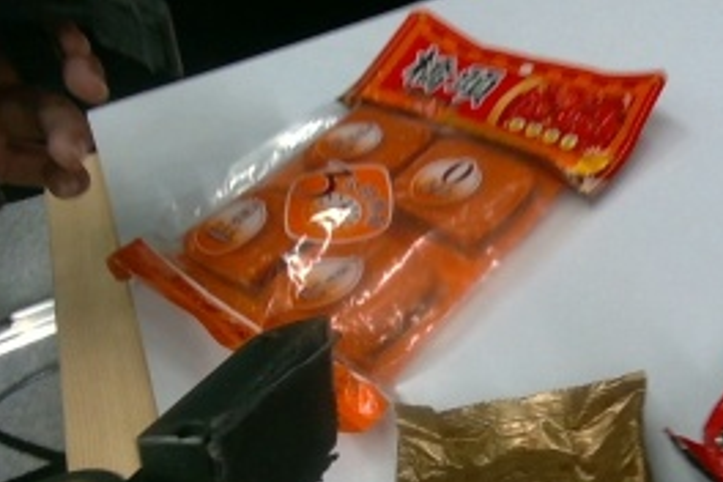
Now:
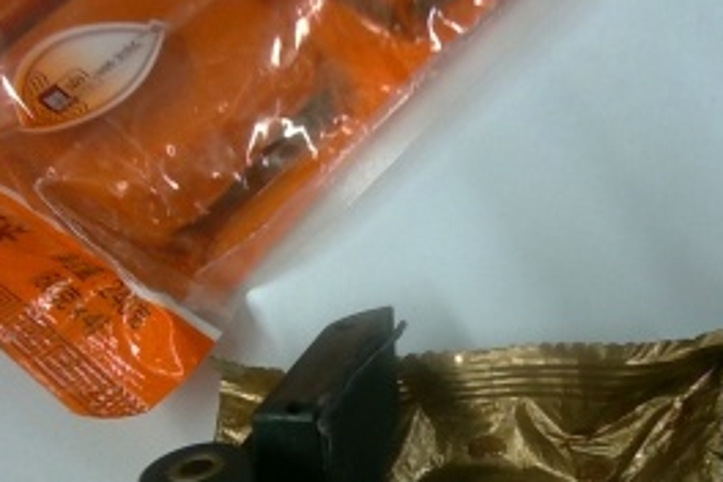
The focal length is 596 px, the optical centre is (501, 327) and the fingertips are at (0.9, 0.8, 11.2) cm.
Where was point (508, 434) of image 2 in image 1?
[538, 435]
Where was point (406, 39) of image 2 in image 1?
[476, 260]
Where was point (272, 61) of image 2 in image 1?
[411, 273]
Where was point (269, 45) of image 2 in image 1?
[408, 265]
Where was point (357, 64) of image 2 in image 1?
[452, 273]
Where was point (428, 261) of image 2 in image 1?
[489, 370]
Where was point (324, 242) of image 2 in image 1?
[436, 360]
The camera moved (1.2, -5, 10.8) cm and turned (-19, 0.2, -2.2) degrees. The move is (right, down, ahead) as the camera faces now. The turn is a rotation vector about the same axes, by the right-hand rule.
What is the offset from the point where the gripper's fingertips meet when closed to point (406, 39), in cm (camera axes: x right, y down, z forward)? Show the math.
In image 1: (476, 260)
Lens distortion: small
Corrected for the turn = (476, 260) rotated by (19, -0.2, 2.2) degrees = (478, 43)
Shift in x = 478 − 406 = 72 px
Pixels from centre = 478 − 501 = -23 px
Depth = (focal length × move right − pixels from centre × move ahead) / shift = (596 × 1.2 − (-23) × 10.8) / 72 = (715.2 − (-248.4)) / 72 = 963.6 / 72 = 13.4 cm
Right of the camera = (x − centre x) × depth / focal length = (406 − 501) × 13.4 / 596 = -2.1 cm
Down from the camera = (y − centre y) × depth / focal length = (39 − 327) × 13.4 / 596 = -6.5 cm
Offset = (right, down, depth) − fingertips = (-2.1, -6.5, 13.4) − (0.9, 0.8, 11.2) = (-3.0, -7.3, 2.2) cm
Between the fingers? no
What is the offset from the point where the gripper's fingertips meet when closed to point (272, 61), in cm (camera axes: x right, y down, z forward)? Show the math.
In image 1: (411, 273)
Lens distortion: small
Corrected for the turn = (411, 273) rotated by (19, -0.2, 2.2) degrees = (407, 55)
Shift in x = 407 − 272 = 135 px
Pixels from centre = 407 − 501 = -94 px
Depth = (focal length × move right − pixels from centre × move ahead) / shift = (596 × 1.2 − (-94) × 10.8) / 135 = (715.2 − (-1015.2)) / 135 = 1730.4 / 135 = 12.8 cm
Right of the camera = (x − centre x) × depth / focal length = (272 − 501) × 12.8 / 596 = -4.9 cm
Down from the camera = (y − centre y) × depth / focal length = (61 − 327) × 12.8 / 596 = -5.7 cm
Offset = (right, down, depth) − fingertips = (-4.9, -5.7, 12.8) − (0.9, 0.8, 11.2) = (-5.8, -6.5, 1.6) cm
Between the fingers? no
